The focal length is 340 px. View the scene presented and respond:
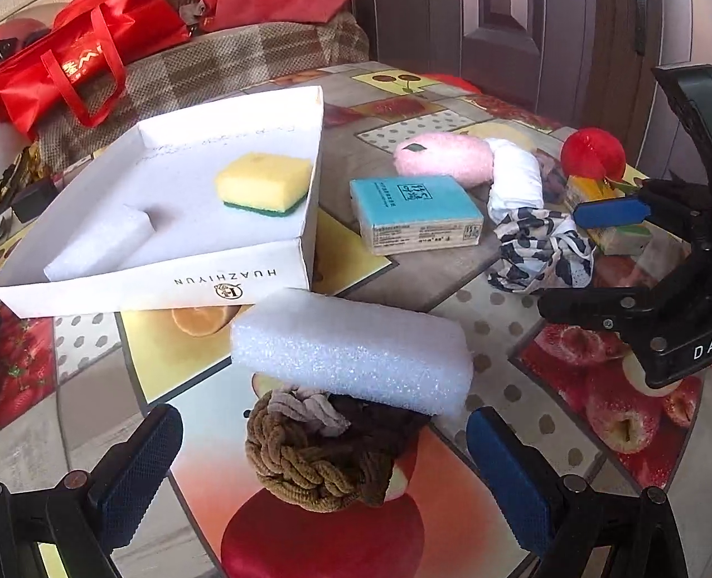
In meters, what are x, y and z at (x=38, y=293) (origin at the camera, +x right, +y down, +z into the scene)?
(-0.205, -0.003, 0.152)

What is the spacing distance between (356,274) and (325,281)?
0.018 meters

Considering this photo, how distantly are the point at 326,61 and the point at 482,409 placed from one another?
2.477 feet

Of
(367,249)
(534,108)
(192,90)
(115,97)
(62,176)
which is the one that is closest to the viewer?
(367,249)

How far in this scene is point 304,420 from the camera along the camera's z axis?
0.117 metres

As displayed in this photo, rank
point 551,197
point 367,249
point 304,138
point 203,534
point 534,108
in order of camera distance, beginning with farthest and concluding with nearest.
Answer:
point 534,108 > point 304,138 > point 551,197 > point 367,249 > point 203,534

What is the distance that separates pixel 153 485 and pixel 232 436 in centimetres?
5.9

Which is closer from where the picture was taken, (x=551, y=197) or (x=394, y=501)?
(x=394, y=501)

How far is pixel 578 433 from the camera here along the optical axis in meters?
0.127

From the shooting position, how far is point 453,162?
8.75 inches

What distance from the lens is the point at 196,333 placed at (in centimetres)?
16.8

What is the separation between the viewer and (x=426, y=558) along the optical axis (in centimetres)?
9.7

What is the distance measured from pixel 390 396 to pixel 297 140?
29.4 cm

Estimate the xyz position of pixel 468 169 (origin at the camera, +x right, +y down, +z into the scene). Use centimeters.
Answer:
(8.0, -8.5, 22.4)

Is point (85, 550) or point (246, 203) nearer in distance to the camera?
point (85, 550)

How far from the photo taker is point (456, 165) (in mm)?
223

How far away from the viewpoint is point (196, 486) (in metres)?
0.114

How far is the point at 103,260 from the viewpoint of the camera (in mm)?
193

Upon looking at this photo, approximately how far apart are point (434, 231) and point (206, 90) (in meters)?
0.621

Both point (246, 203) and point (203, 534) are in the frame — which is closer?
point (203, 534)

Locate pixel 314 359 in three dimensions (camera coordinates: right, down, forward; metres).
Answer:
(-0.014, 0.024, 0.117)

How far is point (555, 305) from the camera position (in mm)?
141

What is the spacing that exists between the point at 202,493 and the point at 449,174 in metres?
0.237
